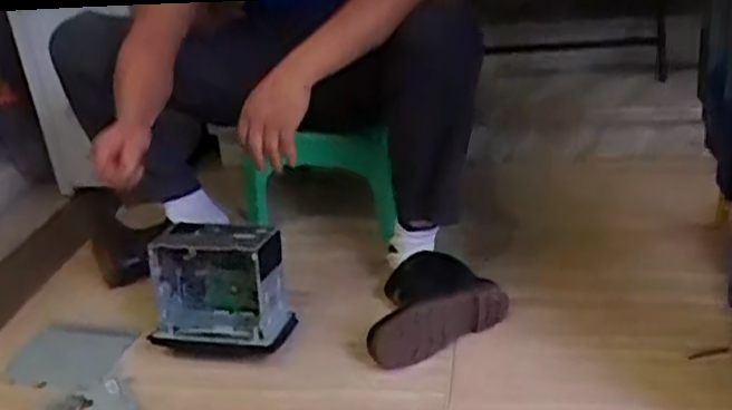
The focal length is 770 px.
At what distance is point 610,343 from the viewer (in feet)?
3.505

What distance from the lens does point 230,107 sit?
1.163 metres

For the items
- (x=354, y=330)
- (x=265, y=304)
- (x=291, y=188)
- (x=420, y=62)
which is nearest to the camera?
(x=420, y=62)

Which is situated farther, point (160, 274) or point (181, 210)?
point (181, 210)

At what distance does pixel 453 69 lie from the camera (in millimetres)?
839

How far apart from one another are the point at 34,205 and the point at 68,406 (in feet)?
2.078

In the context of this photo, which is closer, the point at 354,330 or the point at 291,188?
the point at 354,330

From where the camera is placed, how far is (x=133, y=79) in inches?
39.25

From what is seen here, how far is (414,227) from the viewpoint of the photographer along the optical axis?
1.122 meters

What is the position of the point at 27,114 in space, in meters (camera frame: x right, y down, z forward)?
(-0.674, -0.181, 1.527)

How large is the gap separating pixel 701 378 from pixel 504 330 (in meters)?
0.262

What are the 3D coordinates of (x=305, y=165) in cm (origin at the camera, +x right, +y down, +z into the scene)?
(-10.1, -6.6, 126.9)

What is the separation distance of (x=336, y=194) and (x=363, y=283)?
15.5 centimetres

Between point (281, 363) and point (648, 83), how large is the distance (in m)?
0.751

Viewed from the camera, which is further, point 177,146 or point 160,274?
point 177,146

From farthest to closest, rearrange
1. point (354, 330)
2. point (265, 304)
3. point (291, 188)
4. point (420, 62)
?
1. point (291, 188)
2. point (354, 330)
3. point (265, 304)
4. point (420, 62)

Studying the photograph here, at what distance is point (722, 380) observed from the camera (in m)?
1.000

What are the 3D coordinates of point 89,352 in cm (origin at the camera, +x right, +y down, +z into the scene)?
(-40.1, 21.5, 111.4)

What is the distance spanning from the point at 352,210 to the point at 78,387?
501 millimetres

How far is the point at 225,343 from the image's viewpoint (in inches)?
43.37

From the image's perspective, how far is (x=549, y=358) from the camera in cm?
107.4

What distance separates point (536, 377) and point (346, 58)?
0.492 m

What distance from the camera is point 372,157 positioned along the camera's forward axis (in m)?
1.172
